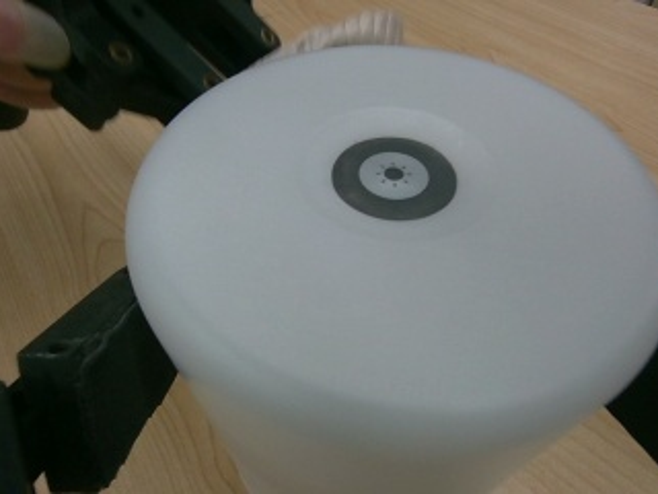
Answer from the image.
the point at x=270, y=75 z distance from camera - 3.3 inches
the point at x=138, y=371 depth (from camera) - 2.9 inches
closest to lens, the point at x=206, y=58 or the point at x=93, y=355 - The point at x=93, y=355
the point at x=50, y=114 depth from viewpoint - 11.3 inches
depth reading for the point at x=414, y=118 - 3.0 inches
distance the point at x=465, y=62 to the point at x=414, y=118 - 0.8 inches
